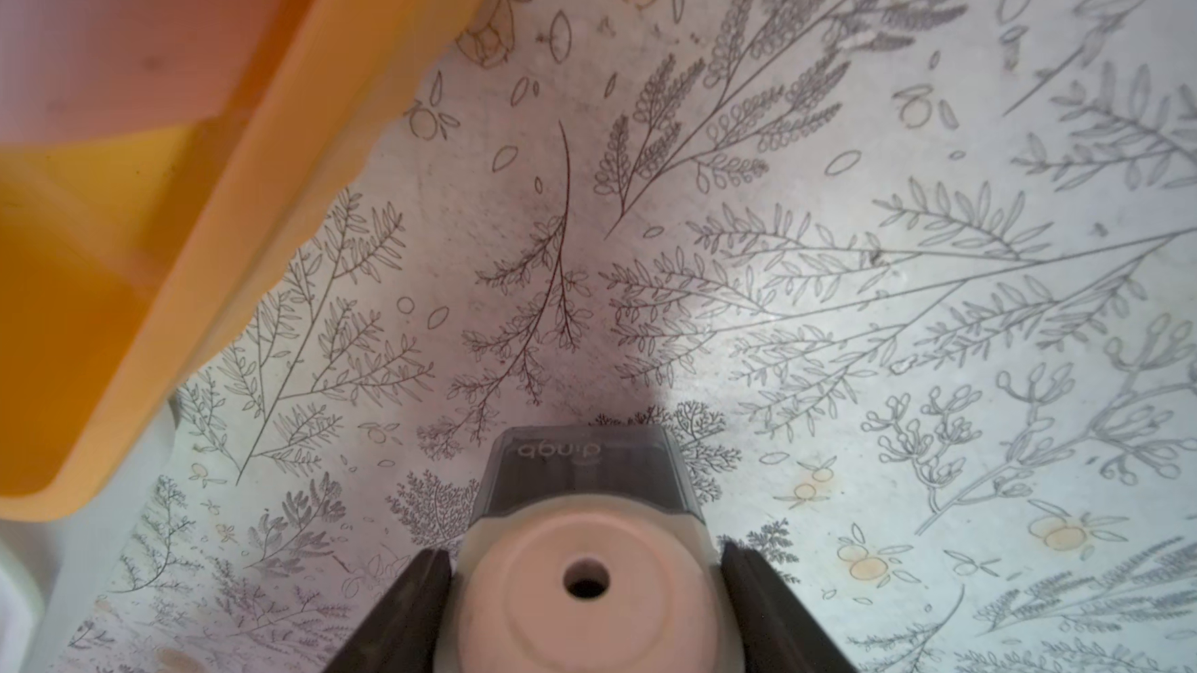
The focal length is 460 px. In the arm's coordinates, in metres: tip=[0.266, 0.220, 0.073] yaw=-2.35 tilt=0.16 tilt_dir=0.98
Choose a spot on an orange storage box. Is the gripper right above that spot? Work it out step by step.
Orange storage box: at (115, 248)
Spot straight below the gripper: (612, 386)
Gap right in the picture ≈ -0.172 m
Gap up in the picture ≈ 0.035 m
Picture right, in the arm's axes = (cos(yaw), sin(yaw)) = (cos(-2.35), sin(-2.35)) = (-0.703, -0.711)
Picture up, in the arm's axes = (-sin(yaw), cos(yaw)) = (0.711, -0.703)
Move = gap right * picture right + gap up * picture up = -0.172 * (-0.703, -0.711) + 0.035 * (0.711, -0.703) = (0.146, 0.098) m
Target = tip + move = (0.266, 0.220) + (0.146, 0.098) = (0.412, 0.318) m
Length of the move = sqrt(0.146^2 + 0.098^2) = 0.176 m
Lined up (within 0.02 m)? 0.176 >= 0.02, so no
